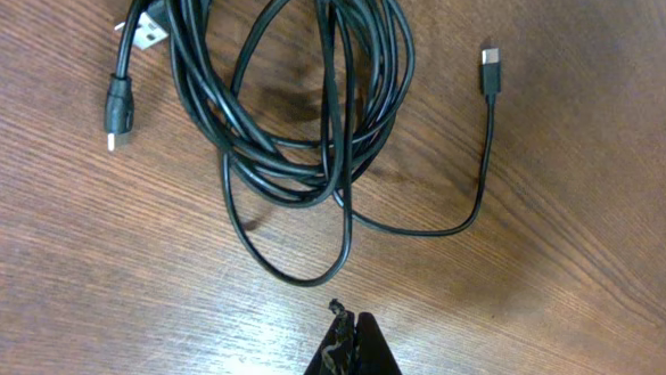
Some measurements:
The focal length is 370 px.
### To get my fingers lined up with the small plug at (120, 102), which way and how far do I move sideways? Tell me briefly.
It comes to 84 millimeters to the left.

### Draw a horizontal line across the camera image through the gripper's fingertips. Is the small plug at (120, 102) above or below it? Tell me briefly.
In the camera image, the small plug at (120, 102) is above the gripper's fingertips.

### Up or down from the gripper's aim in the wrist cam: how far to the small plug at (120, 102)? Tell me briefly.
47 millimeters up.

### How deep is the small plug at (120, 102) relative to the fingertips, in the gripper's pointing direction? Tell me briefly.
60 millimeters more.

